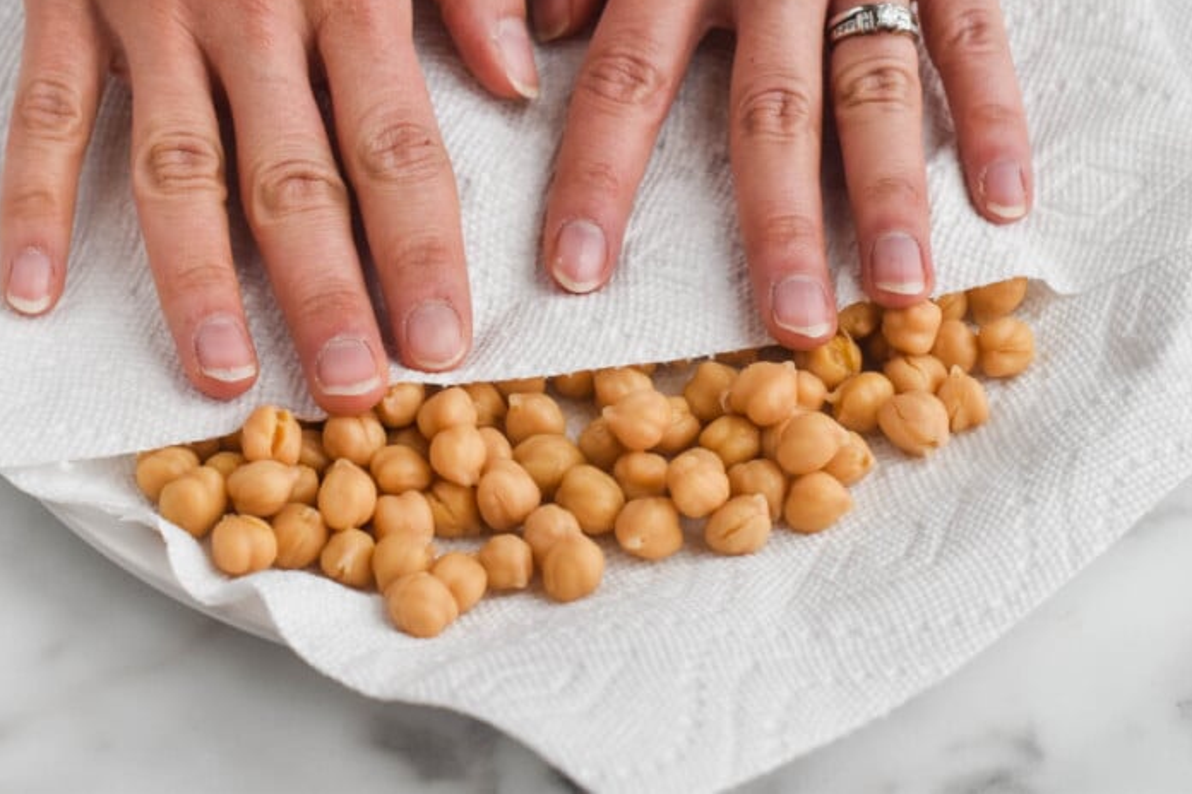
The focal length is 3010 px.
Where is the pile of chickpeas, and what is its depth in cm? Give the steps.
Position in the image: (586, 476)
Edges: (165, 517), (1028, 363)
Size in pixels = sqrt((1028 - 165)**2 + (517 - 363)**2) = 877 px
Real size ~ 18.5 cm
Distance from the camera = focal length * real size / size in pixels = 3010 * 18.5 / 877 = 63.5 cm
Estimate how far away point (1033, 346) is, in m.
0.660
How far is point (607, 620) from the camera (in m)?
0.606
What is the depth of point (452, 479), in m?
0.635
